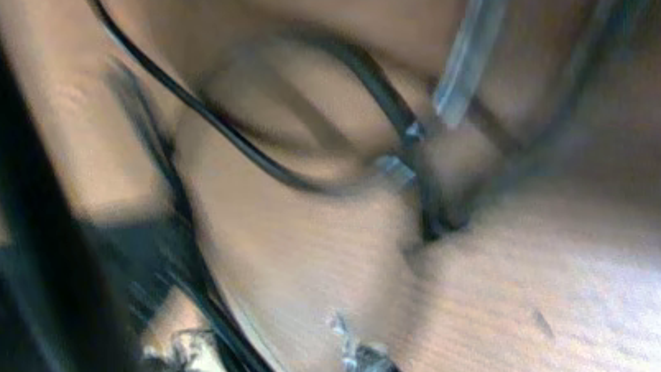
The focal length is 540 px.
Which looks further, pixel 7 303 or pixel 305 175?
pixel 305 175

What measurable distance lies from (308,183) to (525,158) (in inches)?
2.99

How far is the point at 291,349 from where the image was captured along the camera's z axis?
0.255 meters

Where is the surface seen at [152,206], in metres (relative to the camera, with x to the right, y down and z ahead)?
(-0.125, 0.014, 0.360)

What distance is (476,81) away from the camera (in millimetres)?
94

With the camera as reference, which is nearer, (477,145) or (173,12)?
(477,145)

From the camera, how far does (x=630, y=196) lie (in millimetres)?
83

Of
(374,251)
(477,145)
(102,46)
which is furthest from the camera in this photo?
(102,46)

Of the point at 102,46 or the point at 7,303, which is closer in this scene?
the point at 7,303

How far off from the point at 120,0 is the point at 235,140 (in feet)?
0.275

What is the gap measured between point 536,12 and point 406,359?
11.4 centimetres

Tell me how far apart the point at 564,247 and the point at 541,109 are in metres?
0.025

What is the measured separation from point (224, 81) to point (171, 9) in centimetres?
3.3

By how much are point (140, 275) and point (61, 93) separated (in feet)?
1.292

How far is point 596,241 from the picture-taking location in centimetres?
9.1

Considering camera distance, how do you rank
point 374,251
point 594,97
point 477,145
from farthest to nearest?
point 374,251 > point 477,145 > point 594,97

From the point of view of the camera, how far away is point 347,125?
0.423 ft

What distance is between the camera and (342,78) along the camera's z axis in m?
0.122

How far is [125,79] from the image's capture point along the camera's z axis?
263 millimetres

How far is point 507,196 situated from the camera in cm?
10.1

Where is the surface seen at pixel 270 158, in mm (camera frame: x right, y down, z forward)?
(-20, -9, 172)

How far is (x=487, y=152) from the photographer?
100mm

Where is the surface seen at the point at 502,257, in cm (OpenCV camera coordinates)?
(3.3, 1.4, 11.0)
